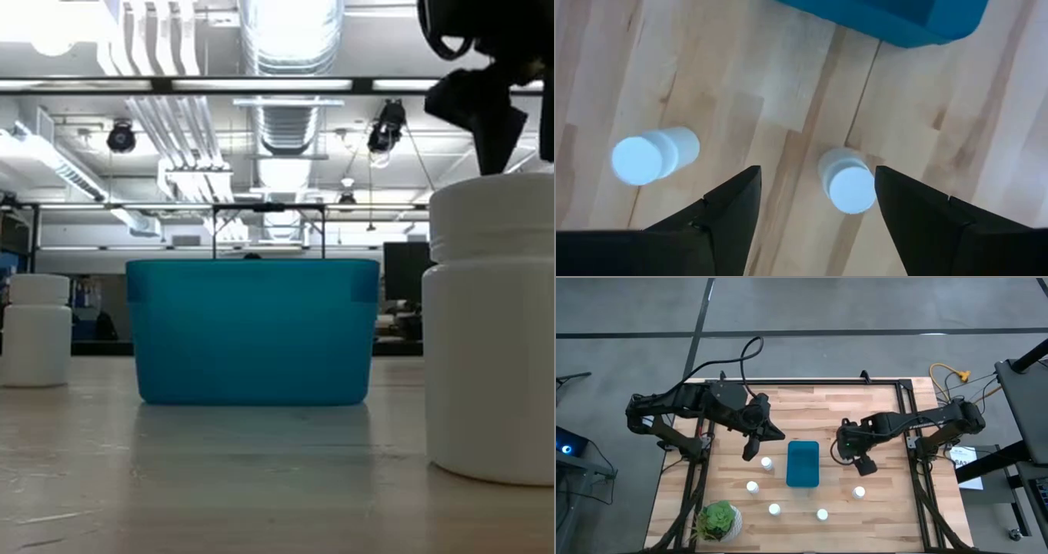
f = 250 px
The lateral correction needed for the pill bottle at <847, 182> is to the right.
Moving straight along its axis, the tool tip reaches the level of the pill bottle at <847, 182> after 6 cm.
